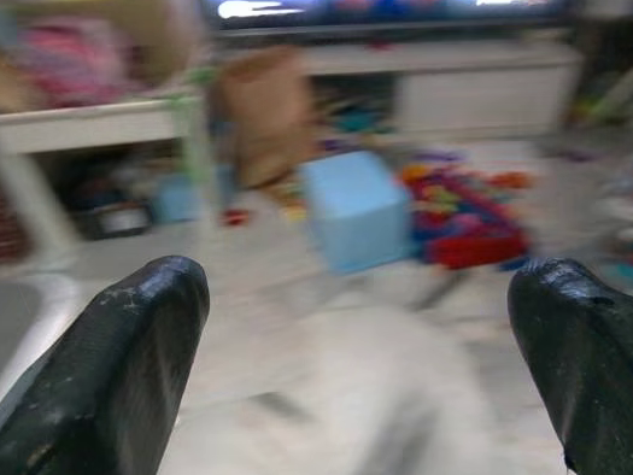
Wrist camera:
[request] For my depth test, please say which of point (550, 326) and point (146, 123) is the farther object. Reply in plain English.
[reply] Farther: point (146, 123)
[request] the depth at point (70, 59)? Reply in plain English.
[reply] It's 104.0 centimeters away.
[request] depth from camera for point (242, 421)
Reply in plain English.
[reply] Around 91.3 centimeters.
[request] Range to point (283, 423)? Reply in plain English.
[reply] It's 90.6 centimeters away.
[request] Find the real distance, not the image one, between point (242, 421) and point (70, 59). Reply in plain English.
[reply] approx 81.6 centimeters
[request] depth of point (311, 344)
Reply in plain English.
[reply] Its depth is about 103.5 centimeters.
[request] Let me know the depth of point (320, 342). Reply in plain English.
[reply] I'd say 103.6 centimeters.
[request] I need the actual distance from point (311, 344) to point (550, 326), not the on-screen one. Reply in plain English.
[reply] I get 97.6 centimeters.
